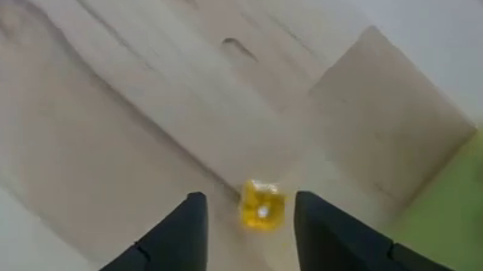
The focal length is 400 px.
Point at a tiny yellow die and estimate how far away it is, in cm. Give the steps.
Position in the image: (261, 205)
Edges: (259, 229), (265, 183)
Size in pixels = √((265 - 259)² + (229 - 183)²) = 46 px
Real size ≈ 1.7 cm
Distance from the camera = focal length · real size / size in pixels = 400 · 1.7 / 46 = 14.8 cm
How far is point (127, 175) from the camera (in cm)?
14.2
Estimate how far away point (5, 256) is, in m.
0.146
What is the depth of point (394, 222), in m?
0.146
